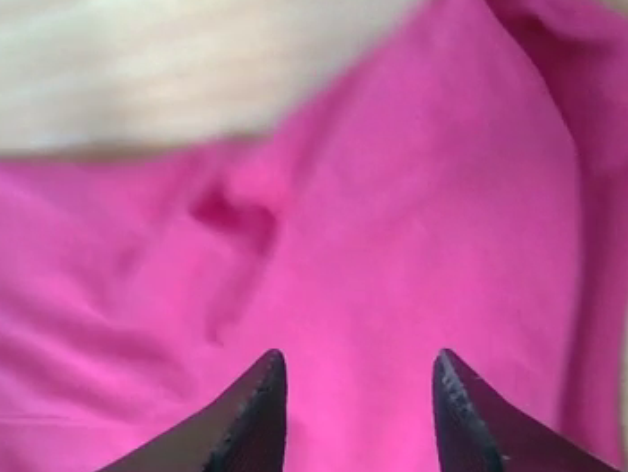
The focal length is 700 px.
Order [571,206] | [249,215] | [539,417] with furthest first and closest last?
[249,215] > [539,417] > [571,206]

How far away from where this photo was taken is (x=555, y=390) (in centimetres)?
20.9

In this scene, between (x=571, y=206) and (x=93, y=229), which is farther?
(x=93, y=229)

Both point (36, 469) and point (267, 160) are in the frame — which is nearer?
point (267, 160)

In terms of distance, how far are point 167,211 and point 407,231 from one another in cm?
9.7

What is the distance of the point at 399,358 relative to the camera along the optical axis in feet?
0.790

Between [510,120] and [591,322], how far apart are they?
0.069m

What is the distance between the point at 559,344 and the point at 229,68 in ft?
0.457

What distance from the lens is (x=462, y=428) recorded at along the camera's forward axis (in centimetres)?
10.0

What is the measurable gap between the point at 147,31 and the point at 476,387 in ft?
0.601

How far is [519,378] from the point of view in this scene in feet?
0.704

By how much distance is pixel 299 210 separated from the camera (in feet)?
0.756

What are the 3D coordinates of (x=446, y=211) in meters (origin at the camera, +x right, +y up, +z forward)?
(0.039, 0.007, 0.201)

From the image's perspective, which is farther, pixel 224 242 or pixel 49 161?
pixel 49 161

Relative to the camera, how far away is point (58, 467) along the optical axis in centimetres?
35.0

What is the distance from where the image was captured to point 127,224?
10.86 inches

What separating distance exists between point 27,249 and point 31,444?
0.367 ft

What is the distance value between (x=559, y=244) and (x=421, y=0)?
3.20 inches

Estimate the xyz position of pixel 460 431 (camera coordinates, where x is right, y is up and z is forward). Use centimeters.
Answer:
(2.2, -3.0, 10.2)

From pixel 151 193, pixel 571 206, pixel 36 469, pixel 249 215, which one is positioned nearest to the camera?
pixel 571 206

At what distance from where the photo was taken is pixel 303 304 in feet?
0.804

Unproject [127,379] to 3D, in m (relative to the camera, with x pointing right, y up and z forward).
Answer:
(-0.080, -0.062, 0.302)

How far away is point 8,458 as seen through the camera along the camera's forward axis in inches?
14.36
